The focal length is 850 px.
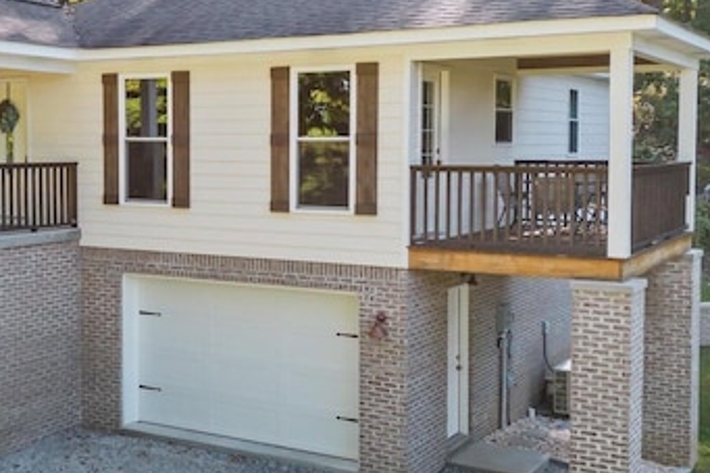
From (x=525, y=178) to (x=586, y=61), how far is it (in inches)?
158

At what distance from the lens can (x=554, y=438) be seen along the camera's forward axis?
1245 cm

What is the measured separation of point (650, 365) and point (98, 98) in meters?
7.84

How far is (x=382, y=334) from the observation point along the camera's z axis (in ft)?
31.6

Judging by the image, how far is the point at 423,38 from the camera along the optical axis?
8673 millimetres

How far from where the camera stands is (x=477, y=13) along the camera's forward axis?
8670 millimetres

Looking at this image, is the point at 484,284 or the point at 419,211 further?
the point at 484,284

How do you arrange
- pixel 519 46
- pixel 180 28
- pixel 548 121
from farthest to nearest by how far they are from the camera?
pixel 548 121
pixel 180 28
pixel 519 46

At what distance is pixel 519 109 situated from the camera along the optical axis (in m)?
13.3

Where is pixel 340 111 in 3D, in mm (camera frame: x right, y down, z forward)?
(-171, -1423, 9674)

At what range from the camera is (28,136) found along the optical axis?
37.0 ft

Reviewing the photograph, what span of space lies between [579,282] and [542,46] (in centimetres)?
231

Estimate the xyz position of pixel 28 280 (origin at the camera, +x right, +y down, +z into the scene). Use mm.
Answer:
(-4067, 559, 10281)

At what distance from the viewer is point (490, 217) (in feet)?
35.7

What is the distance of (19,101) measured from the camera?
37.5 feet

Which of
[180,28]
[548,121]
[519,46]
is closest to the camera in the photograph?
[519,46]

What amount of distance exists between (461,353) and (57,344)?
523cm

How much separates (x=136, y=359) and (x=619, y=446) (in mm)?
5986

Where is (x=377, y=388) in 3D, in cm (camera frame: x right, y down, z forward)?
(23, 166, 969)

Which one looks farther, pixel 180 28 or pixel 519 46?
pixel 180 28

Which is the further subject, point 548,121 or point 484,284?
point 548,121

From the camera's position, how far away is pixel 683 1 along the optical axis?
1102 inches

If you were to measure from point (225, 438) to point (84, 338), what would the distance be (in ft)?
7.54
